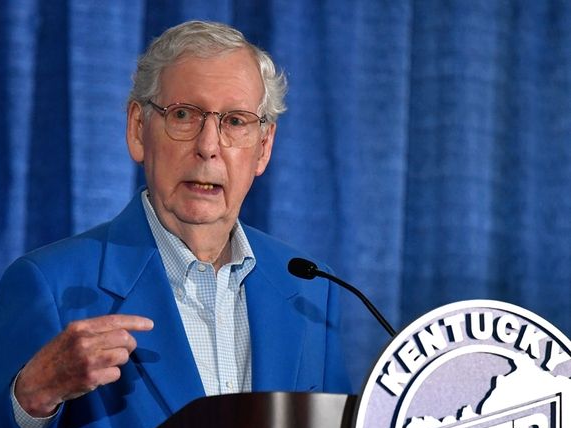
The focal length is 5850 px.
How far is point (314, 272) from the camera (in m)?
6.753
